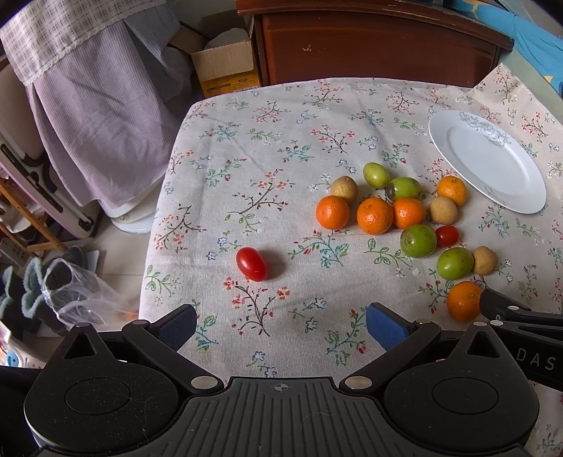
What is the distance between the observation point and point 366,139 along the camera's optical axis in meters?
0.291

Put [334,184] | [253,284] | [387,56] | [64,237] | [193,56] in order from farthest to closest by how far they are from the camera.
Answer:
[64,237] > [193,56] > [387,56] > [334,184] > [253,284]

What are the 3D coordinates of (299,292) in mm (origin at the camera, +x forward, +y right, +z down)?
(204, 13, 39)

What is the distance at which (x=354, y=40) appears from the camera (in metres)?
0.303

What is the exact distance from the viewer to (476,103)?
1.080ft

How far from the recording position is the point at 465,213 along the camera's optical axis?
0.741 ft

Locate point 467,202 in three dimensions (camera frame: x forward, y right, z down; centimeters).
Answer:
(23.2, 20.1, -4.4)

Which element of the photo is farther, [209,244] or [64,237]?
[64,237]

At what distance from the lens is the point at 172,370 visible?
6.5 centimetres

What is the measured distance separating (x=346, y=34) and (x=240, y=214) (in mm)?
322

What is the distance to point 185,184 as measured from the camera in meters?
0.274

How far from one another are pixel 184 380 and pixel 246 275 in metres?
0.144

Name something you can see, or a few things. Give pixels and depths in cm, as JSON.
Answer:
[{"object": "floral tablecloth", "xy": [246, 148], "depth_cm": 30.4}, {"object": "crumpled plastic bag", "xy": [73, 291], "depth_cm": 40.5}, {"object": "open cardboard box", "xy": [225, 66], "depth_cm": 43.7}]

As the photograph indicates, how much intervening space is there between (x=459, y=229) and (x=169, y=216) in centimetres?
29.3

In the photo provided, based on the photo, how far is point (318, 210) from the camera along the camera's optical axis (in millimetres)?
223

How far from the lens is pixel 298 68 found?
1.152 ft

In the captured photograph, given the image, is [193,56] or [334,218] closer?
[334,218]

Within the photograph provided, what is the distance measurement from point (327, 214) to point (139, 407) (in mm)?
195
